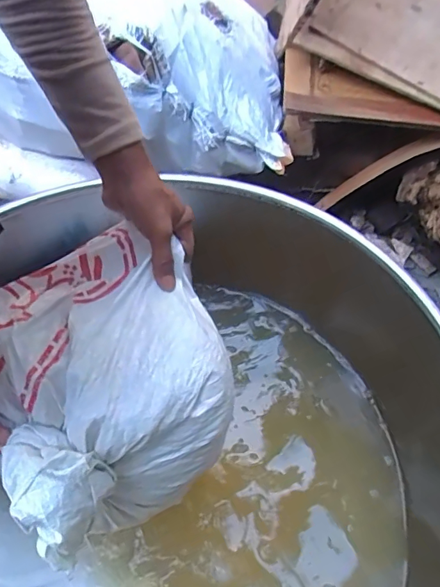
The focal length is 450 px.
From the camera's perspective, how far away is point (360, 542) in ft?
2.07

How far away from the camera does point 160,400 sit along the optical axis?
0.40 m

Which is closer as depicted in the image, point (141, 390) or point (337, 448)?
point (141, 390)

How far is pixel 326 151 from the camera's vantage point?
1553 mm

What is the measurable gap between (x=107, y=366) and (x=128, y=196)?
0.584 ft

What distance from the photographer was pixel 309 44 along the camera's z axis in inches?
52.33

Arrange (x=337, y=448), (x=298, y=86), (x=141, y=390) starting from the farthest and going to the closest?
(x=298, y=86) → (x=337, y=448) → (x=141, y=390)

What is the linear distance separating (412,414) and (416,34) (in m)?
1.13

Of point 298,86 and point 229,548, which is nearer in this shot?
point 229,548

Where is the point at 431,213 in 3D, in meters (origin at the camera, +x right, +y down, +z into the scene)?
(0.644, -0.238, 1.387)

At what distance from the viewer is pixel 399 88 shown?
4.153ft

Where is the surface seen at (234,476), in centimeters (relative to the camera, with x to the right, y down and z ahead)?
(2.3, 29.8, 69.5)

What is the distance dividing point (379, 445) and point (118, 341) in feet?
1.68

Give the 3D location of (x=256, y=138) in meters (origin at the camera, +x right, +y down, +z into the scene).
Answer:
(0.102, -0.423, 1.298)

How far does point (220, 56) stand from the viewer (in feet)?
4.06

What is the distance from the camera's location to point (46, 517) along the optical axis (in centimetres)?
37.6

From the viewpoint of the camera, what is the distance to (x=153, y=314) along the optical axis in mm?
457

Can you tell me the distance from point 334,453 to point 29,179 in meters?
1.10

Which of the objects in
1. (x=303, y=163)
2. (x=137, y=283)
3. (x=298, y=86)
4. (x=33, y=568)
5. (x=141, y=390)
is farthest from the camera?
(x=303, y=163)

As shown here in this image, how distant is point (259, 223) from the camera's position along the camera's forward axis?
1.06 m

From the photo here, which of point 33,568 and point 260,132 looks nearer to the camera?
point 33,568

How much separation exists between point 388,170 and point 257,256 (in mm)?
665

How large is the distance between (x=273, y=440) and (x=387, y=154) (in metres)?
1.08
